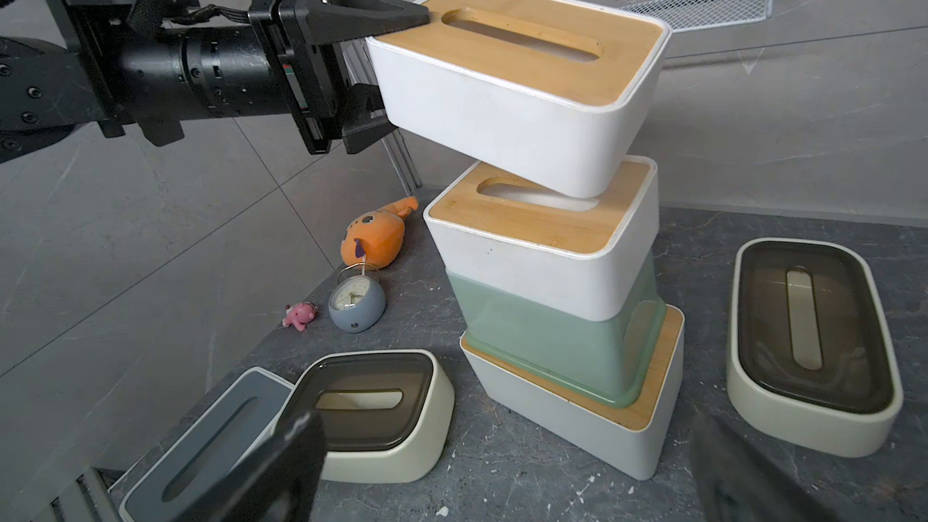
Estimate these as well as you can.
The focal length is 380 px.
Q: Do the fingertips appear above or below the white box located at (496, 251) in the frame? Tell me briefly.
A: In the frame, the fingertips are below the white box located at (496, 251).
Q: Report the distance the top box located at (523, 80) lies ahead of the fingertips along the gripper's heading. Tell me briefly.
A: Approx. 15.2 cm.
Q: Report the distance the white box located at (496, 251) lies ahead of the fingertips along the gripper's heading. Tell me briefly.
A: Approx. 19.2 cm.
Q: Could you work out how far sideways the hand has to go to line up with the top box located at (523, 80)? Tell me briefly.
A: 0.4 cm to the right, roughly.
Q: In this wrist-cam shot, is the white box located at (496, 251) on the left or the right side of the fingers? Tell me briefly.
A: Left, no doubt.
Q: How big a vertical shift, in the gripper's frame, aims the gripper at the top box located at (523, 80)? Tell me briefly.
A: 5.7 cm up relative to the gripper axis.
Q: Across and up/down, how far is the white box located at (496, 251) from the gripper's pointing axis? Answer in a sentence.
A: You'd move 1.5 cm to the left and 6.8 cm down.
